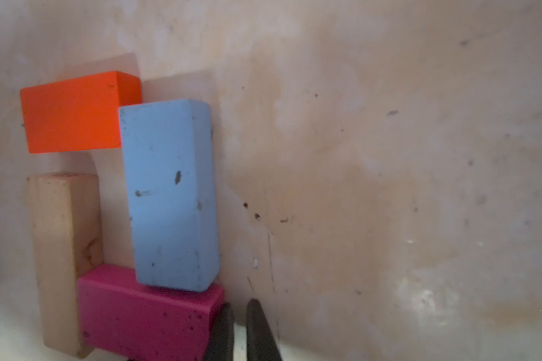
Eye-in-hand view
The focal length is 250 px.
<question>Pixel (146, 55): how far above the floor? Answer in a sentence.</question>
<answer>It's 0.000 m up.</answer>
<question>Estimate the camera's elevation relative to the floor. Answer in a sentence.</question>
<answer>The camera is at 0.088 m.</answer>
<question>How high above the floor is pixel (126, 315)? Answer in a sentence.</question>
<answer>It's 0.015 m up.</answer>
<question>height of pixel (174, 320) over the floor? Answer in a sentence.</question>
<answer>It's 0.015 m up.</answer>
